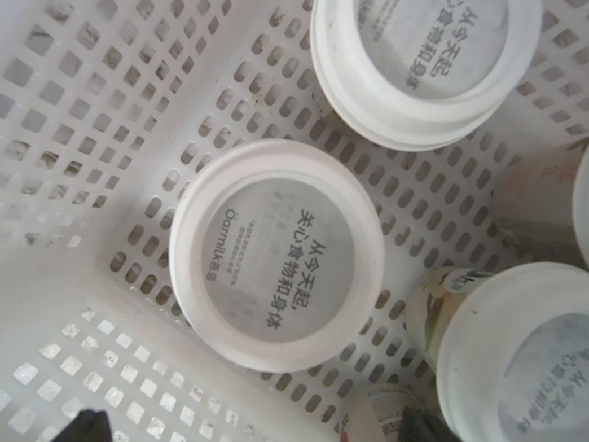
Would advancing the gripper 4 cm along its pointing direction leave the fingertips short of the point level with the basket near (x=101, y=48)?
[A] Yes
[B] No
[A] Yes

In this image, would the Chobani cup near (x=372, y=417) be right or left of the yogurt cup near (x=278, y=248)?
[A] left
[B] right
[B] right

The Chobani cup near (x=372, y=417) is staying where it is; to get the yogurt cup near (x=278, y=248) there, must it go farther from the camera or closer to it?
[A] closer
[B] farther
[B] farther

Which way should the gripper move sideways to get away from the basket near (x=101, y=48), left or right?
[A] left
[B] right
[B] right

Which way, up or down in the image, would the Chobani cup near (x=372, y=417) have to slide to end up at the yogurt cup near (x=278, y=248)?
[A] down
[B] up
[B] up

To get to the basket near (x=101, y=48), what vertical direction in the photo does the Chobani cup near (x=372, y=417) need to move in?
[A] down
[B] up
[B] up

